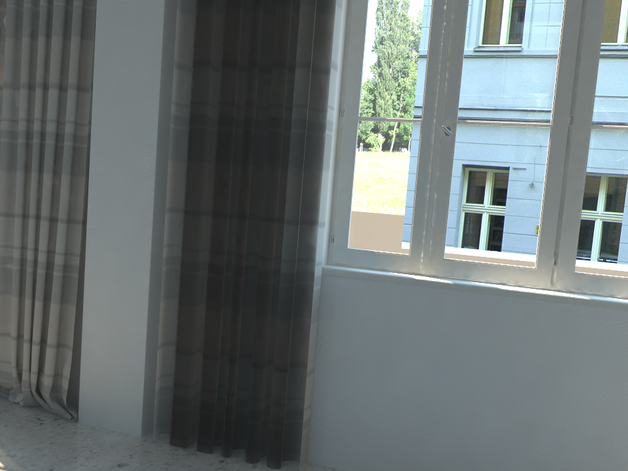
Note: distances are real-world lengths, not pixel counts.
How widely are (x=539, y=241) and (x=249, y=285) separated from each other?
1299 millimetres

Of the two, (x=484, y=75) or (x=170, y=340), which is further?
(x=170, y=340)

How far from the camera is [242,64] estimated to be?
2.72 metres

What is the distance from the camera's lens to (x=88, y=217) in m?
2.93

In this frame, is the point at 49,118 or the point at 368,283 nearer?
the point at 368,283

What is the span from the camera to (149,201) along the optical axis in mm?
2814

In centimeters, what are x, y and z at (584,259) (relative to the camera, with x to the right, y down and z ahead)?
(111, 10, 244)

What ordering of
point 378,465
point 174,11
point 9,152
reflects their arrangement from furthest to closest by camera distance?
point 9,152 > point 174,11 > point 378,465

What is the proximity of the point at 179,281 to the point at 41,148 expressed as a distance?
3.31ft

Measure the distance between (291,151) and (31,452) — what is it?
177 cm

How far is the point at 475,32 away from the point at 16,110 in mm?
2329

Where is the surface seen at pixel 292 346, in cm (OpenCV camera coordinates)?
(-10, 51, 270)

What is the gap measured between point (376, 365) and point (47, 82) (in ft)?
7.11

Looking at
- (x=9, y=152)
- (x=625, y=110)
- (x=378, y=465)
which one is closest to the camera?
(x=625, y=110)

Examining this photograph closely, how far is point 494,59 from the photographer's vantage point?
99.2 inches

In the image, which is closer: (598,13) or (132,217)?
(598,13)

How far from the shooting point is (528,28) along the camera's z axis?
8.12 feet

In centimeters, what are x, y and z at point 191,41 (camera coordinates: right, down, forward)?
(-58, -92, 282)

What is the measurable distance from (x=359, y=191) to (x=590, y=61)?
1080 millimetres

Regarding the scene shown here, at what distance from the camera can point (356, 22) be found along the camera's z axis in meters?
2.69

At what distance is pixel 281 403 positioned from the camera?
8.65 ft

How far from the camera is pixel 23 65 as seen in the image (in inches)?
120

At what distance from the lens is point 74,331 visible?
3.13 metres
